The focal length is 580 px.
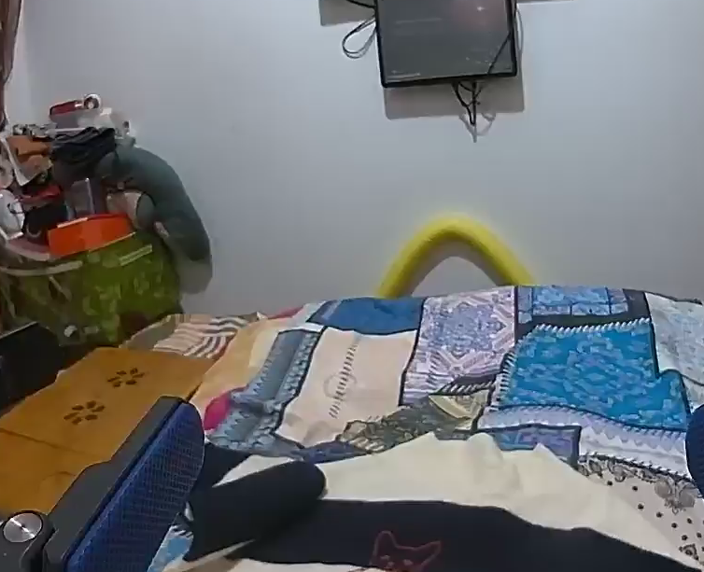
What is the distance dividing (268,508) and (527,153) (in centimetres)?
138.5

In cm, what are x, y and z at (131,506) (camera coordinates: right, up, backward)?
(-4.0, -3.9, -9.1)

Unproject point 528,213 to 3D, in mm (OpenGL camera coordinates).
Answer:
(524, 217, -1663)

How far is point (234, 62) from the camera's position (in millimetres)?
1775

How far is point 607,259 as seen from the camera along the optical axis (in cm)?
163.7

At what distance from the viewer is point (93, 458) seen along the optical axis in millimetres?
799

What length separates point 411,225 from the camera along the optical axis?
1778 mm

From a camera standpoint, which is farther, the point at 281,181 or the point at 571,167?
the point at 281,181

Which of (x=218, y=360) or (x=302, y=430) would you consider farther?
(x=218, y=360)

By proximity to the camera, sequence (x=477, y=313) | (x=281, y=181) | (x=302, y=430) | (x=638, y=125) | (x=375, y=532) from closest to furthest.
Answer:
(x=375, y=532)
(x=302, y=430)
(x=477, y=313)
(x=638, y=125)
(x=281, y=181)

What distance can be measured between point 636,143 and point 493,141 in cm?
43.0

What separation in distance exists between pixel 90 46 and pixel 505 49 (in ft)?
5.045

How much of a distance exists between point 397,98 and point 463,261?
0.540 metres

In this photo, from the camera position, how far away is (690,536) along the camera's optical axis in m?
0.429

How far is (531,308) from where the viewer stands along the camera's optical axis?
932 mm

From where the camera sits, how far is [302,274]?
1.937 metres

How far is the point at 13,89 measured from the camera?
1.998 metres

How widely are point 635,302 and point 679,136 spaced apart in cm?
89.9

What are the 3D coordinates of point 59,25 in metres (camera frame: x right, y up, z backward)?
(-1.216, 0.998, -1.935)

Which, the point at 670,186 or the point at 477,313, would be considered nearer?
the point at 477,313

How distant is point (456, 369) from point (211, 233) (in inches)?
52.33

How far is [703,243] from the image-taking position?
60.27 inches

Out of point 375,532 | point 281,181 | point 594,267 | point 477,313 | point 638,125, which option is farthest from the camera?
point 281,181
